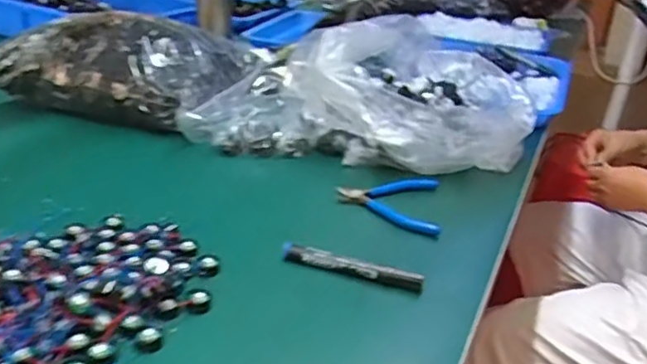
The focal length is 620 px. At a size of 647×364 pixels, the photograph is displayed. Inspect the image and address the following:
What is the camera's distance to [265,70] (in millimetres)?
963

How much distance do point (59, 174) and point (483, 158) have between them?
1.762ft

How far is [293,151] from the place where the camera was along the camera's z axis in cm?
78.7

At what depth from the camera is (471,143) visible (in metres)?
0.779

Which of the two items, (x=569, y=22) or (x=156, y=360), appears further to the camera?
(x=569, y=22)

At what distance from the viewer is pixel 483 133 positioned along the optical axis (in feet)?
2.601

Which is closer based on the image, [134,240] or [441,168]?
[134,240]

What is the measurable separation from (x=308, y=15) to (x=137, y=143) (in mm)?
740

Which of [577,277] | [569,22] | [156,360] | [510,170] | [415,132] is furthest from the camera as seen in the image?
[569,22]

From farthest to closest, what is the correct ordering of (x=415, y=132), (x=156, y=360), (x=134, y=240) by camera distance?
(x=415, y=132) > (x=134, y=240) > (x=156, y=360)

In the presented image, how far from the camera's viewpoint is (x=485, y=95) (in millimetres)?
909

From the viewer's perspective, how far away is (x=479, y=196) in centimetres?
78.3

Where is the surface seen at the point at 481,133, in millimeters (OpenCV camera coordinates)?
(205, -62, 794)

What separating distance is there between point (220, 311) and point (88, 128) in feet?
1.429

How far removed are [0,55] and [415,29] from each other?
59.8 centimetres

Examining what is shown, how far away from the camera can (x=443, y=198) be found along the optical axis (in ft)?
2.447

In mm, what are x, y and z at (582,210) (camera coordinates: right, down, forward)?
(540, 59, 1272)

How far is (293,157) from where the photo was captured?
791 millimetres

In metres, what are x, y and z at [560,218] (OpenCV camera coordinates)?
(0.488, 0.075, 1.260)

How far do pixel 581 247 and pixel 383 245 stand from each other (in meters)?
0.650

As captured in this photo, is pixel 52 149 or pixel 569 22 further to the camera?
pixel 569 22

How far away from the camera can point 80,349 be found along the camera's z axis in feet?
1.481

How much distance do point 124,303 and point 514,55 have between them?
1012 millimetres
